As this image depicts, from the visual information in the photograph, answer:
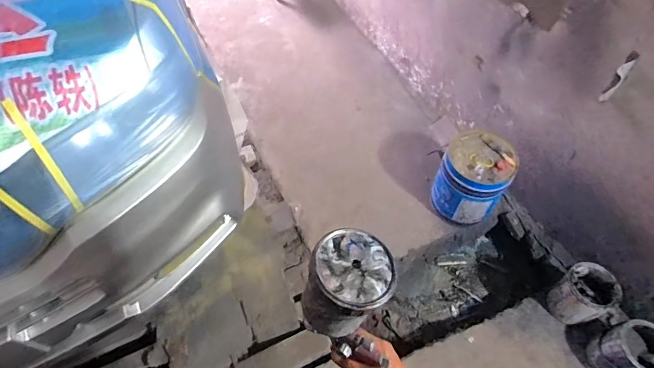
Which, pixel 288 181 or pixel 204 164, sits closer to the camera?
pixel 204 164

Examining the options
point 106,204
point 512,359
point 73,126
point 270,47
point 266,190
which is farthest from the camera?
point 270,47

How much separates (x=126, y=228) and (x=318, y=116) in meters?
1.380

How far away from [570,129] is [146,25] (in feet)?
4.763

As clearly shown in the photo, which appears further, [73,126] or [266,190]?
[266,190]

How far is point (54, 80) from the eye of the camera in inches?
26.92

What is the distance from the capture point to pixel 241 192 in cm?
121.4

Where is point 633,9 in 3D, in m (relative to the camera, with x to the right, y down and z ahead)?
(0.854, -0.487, 1.056)

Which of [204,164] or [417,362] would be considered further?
[417,362]

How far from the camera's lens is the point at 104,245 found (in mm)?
922

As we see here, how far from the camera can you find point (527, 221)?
1774 millimetres

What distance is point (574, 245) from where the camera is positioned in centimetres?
161.7

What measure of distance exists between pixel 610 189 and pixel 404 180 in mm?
838

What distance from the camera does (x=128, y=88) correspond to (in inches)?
30.06

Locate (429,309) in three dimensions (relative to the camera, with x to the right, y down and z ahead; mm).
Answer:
(478, 584, 1769)

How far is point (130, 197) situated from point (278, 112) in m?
1.388

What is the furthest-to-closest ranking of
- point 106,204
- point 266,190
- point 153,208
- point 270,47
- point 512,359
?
point 270,47
point 266,190
point 512,359
point 153,208
point 106,204

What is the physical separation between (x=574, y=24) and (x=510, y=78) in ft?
1.162

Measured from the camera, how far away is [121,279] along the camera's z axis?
97.6cm

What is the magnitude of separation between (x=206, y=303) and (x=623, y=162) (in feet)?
5.308

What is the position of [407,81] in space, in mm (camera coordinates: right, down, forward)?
(500, -632, 2340)

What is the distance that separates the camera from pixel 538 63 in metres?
1.414

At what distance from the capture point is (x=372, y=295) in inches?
16.18
